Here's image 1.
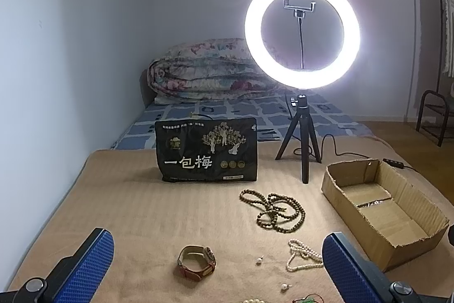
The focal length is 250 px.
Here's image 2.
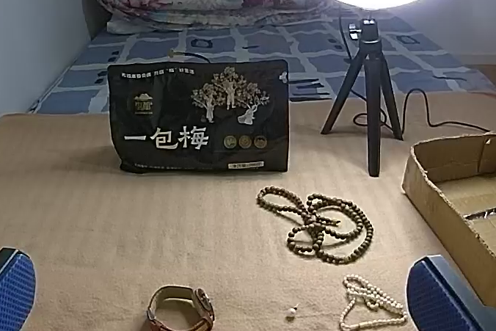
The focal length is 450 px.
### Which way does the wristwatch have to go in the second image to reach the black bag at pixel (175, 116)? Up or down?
up

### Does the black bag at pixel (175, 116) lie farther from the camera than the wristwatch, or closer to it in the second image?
farther

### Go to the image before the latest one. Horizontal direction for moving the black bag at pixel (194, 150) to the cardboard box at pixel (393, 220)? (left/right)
right

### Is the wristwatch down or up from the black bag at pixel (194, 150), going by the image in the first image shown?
down

